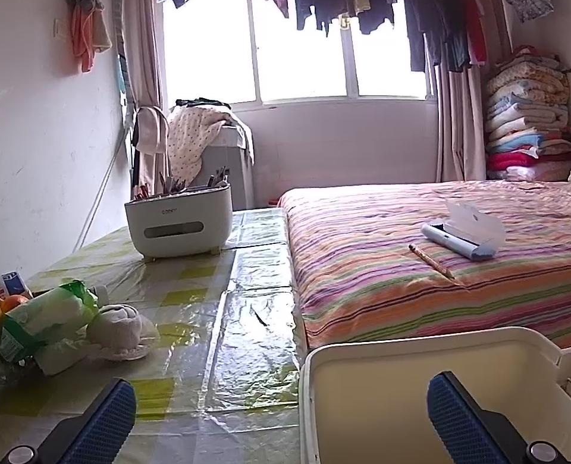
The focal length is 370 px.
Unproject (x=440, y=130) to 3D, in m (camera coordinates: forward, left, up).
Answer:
(2.807, -1.290, 0.878)

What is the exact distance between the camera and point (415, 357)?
0.277m

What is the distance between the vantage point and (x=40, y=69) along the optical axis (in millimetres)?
982

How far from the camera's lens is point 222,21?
2.699 m

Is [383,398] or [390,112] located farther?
[390,112]

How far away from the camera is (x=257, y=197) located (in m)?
2.974

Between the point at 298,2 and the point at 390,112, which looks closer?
the point at 298,2

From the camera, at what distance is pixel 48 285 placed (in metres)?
0.593

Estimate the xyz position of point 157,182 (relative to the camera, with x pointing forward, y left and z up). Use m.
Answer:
(1.949, 0.710, 0.285)

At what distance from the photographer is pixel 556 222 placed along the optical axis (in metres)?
0.707

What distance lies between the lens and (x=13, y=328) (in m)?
0.227

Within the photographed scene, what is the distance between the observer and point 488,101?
2610 millimetres

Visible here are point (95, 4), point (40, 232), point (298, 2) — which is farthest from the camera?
point (298, 2)

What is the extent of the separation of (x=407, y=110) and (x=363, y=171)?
2.203 ft

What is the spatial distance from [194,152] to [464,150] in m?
2.096

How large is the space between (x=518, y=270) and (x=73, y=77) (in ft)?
5.215

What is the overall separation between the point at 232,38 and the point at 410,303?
295.0cm

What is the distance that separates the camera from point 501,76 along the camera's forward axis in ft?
7.935

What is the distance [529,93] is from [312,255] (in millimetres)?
2492

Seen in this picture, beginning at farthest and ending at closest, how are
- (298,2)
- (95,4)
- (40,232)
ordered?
(298,2) → (95,4) → (40,232)

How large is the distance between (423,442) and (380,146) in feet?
9.527

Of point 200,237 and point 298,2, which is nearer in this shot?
point 200,237

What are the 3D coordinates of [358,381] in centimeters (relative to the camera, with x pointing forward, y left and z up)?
(27.4, -6.0, -12.0)
